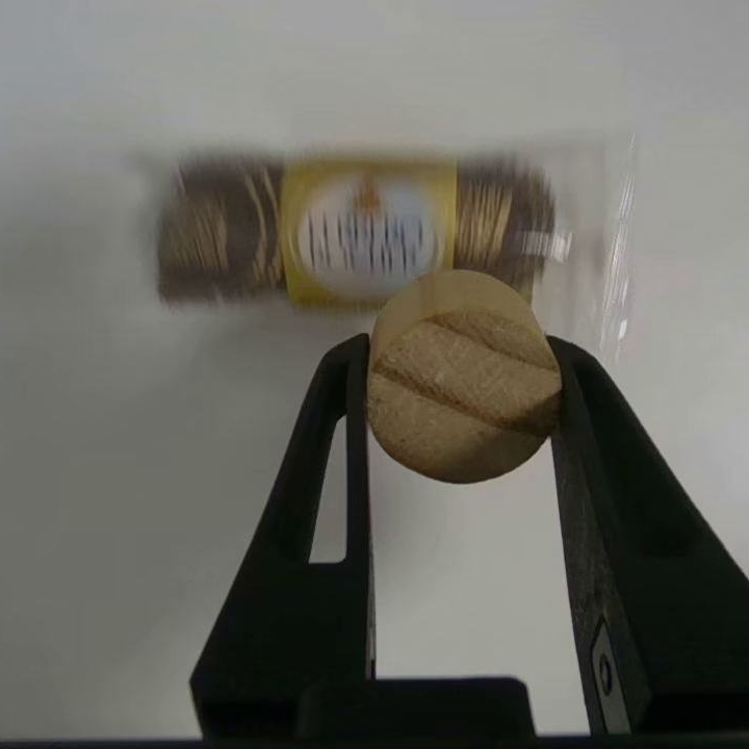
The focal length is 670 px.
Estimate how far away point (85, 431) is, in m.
0.207
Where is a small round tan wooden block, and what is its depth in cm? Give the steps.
Position in the image: (463, 377)
Endpoints: (368, 370), (561, 383)
Apparent span = √((561 - 368)² + (383 - 370)²) = 193 px
Physical span ≈ 3.2 cm
Distance = focal length × physical span / apparent span = 670 × 3.2 / 193 = 11.1 cm
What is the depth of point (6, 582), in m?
0.212
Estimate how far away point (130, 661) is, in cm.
20.9
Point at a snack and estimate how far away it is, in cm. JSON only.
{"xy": [362, 220], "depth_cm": 16.3}
